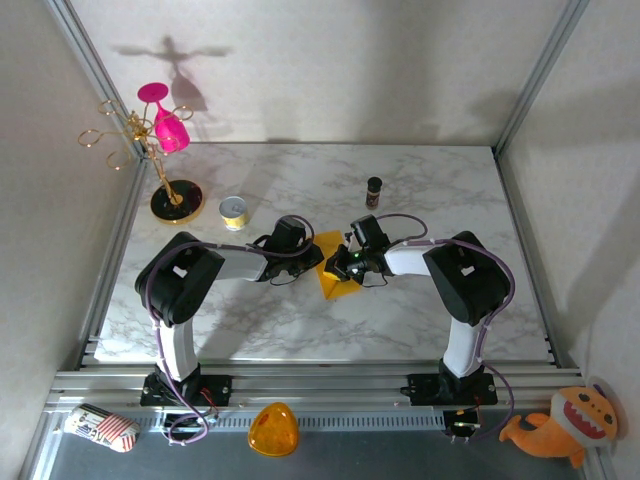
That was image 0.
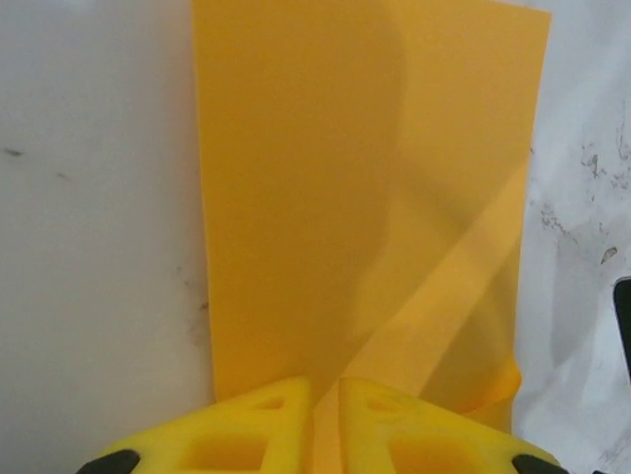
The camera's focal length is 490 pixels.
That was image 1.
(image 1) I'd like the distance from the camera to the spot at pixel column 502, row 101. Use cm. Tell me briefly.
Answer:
11.8 cm or so.
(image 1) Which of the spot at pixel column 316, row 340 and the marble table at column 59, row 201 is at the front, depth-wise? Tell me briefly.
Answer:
The marble table at column 59, row 201.
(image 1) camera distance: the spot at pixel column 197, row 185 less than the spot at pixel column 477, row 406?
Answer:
Yes.
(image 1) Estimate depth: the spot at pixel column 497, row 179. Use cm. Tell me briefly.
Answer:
Maybe 12.2 cm.
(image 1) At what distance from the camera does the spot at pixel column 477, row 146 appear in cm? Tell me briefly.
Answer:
Close to 11.4 cm.
